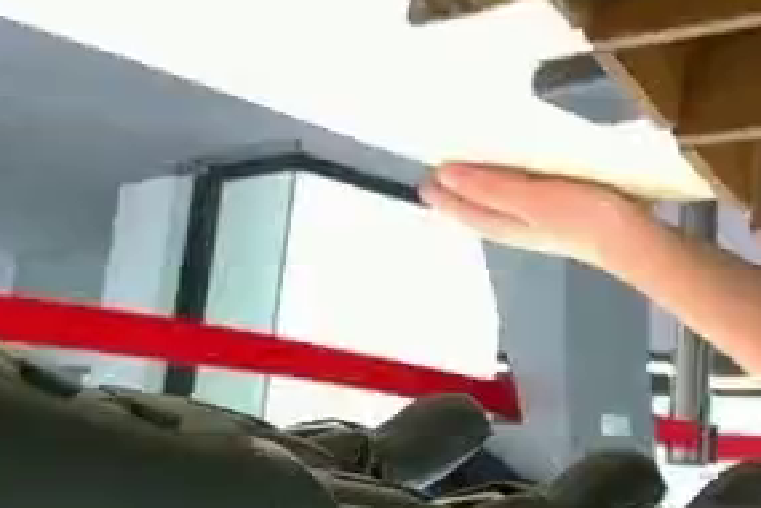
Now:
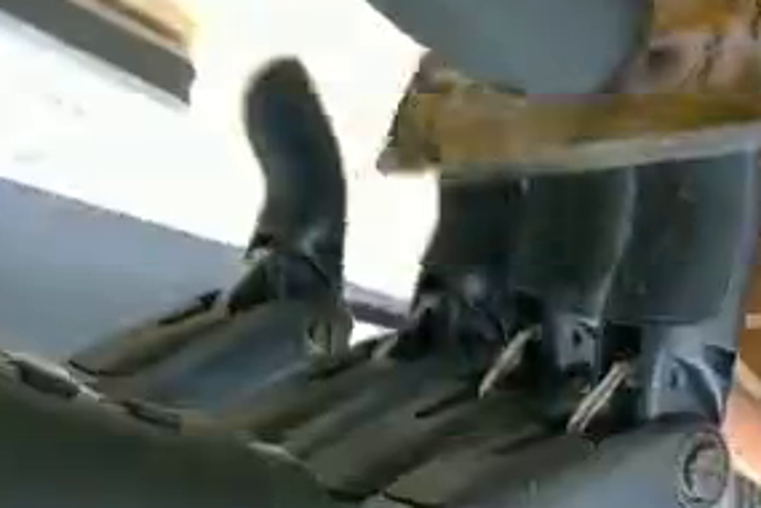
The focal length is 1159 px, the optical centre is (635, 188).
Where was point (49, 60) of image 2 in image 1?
out of view
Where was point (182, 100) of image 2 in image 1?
out of view
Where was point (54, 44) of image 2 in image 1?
out of view
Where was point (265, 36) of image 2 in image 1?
out of view
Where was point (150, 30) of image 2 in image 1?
out of view
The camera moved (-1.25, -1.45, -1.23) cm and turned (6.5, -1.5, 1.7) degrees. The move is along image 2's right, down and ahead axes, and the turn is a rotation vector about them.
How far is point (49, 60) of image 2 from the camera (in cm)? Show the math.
Match in image 1: out of view, so can't triangulate
Estimated depth ≈ 31.5 cm
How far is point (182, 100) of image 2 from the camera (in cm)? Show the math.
Match in image 1: out of view, so can't triangulate
Estimated depth ≈ 35.2 cm
